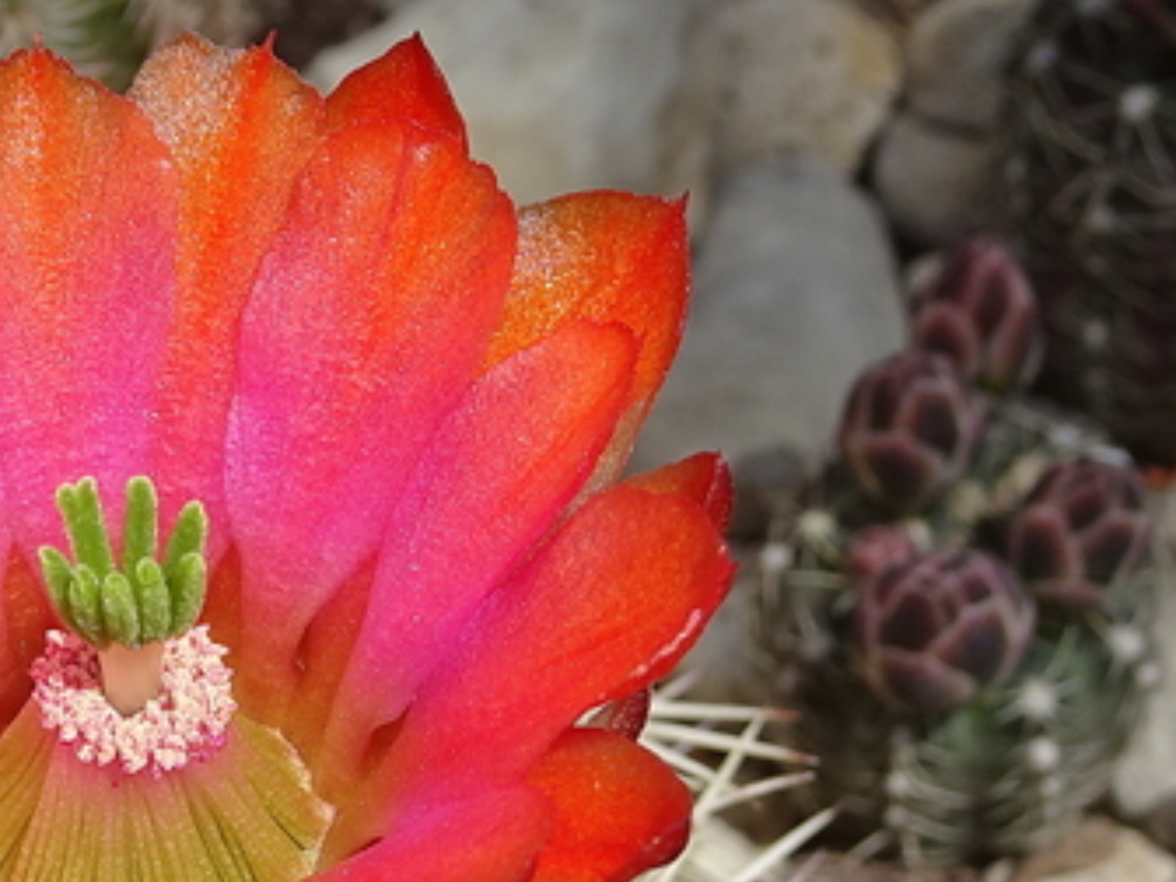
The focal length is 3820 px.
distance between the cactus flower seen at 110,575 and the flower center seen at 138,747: 1cm
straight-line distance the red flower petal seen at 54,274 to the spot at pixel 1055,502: 12cm
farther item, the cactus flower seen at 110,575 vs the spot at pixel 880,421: The spot at pixel 880,421
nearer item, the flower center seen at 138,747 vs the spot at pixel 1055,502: The flower center seen at 138,747
